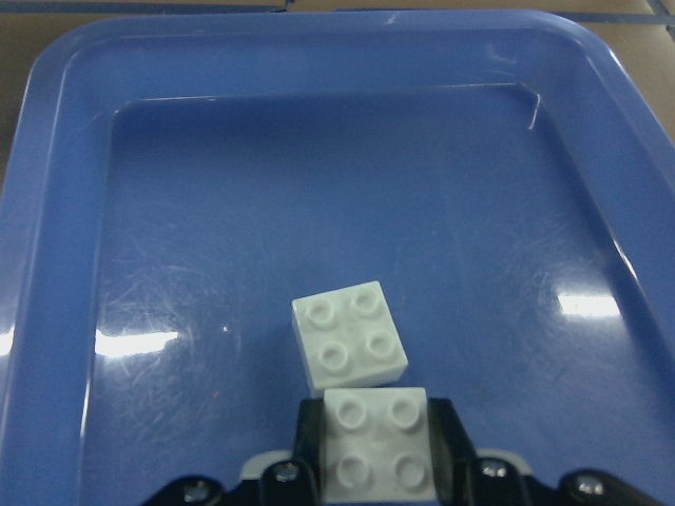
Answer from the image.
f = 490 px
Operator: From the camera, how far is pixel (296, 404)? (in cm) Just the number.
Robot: 16.9
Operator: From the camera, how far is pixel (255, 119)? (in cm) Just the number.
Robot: 23.5
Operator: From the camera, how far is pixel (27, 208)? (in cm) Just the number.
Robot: 16.7
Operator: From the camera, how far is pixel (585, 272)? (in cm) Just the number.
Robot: 20.6
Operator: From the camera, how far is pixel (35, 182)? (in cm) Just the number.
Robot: 17.3
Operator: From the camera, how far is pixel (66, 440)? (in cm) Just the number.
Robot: 15.4
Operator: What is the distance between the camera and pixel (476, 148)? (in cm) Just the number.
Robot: 23.7
